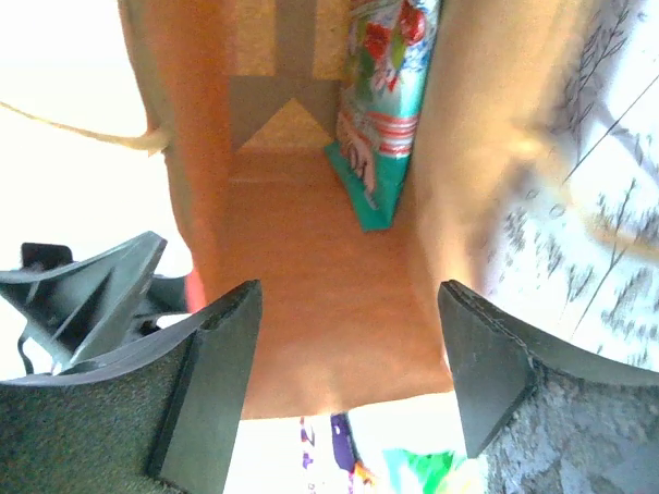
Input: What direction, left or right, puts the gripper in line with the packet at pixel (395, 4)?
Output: right
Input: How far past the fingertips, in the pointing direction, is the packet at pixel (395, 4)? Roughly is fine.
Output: roughly 0.18 m
